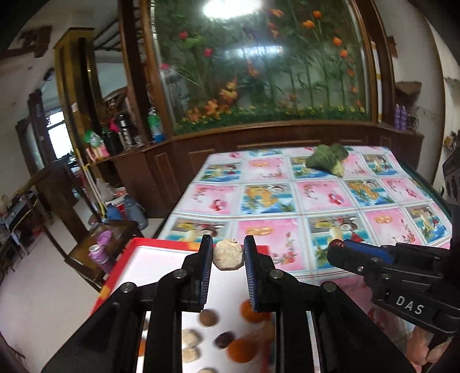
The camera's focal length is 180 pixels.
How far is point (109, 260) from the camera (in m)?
0.47
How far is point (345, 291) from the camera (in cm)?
19.2
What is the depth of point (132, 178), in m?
1.49
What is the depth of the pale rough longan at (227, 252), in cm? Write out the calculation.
Physical size ≈ 2.2 cm
Endpoints: (226, 238), (229, 271)
Size in the image = √((229 − 226)² + (271 − 238)²) = 33 px
Distance from the camera = focal length × physical size / size in the image = 180 × 2.2 / 33 = 12.0 cm
